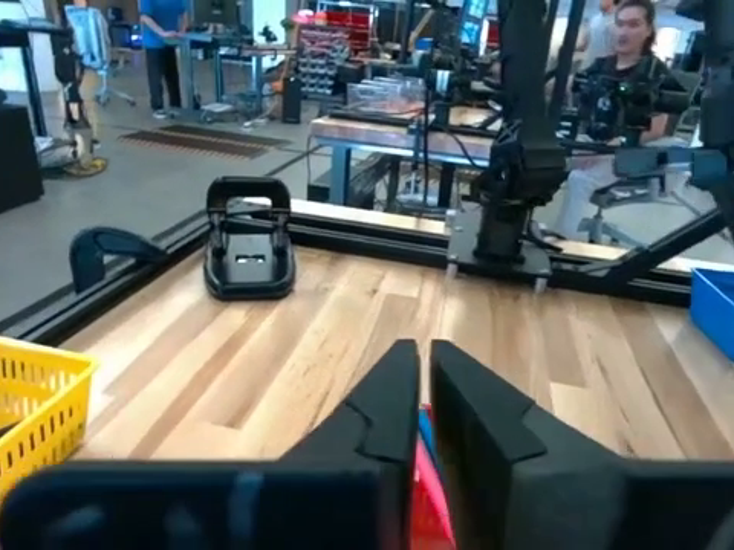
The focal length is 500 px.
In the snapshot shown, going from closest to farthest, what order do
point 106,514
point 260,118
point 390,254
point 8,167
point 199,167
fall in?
point 106,514 → point 390,254 → point 8,167 → point 199,167 → point 260,118

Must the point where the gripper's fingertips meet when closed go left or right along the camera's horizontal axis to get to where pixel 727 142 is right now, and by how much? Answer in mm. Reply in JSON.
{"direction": "right", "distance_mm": 264}

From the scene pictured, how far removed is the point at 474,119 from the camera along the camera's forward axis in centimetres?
172.7

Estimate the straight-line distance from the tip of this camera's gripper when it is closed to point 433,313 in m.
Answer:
0.408

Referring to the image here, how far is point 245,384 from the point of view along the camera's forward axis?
1.280ft

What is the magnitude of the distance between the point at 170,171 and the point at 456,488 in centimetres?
424.8

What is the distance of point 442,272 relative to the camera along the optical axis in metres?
0.607

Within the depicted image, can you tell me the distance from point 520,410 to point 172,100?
5921 millimetres

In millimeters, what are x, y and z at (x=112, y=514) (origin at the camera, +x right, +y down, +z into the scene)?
(-18, 17, 34)

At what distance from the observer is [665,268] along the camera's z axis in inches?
24.82

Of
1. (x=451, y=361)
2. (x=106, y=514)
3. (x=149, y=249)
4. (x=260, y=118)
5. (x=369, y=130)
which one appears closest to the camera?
(x=106, y=514)

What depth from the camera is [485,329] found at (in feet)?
1.612

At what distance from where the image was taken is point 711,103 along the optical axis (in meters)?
0.370

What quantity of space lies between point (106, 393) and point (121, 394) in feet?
0.038

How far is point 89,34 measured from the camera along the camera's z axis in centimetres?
459.4

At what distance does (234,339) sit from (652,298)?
0.474 metres

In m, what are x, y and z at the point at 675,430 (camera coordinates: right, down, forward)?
(0.240, 0.121, 0.373)

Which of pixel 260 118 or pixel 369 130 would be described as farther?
pixel 260 118

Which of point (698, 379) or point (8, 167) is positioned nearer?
point (698, 379)

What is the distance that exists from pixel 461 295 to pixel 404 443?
503 millimetres

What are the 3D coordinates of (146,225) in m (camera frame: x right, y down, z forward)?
(-1.284, -0.288, 2.923)

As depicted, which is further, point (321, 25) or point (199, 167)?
point (321, 25)

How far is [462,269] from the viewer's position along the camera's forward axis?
0.600 metres

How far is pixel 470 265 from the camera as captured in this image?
590mm

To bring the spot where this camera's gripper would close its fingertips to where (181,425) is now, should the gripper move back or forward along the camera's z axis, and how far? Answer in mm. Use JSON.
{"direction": "forward", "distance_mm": 237}

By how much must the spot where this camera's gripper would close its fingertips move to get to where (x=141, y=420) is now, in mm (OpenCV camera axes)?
(-170, 81, 237)

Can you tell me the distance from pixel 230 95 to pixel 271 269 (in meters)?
5.592
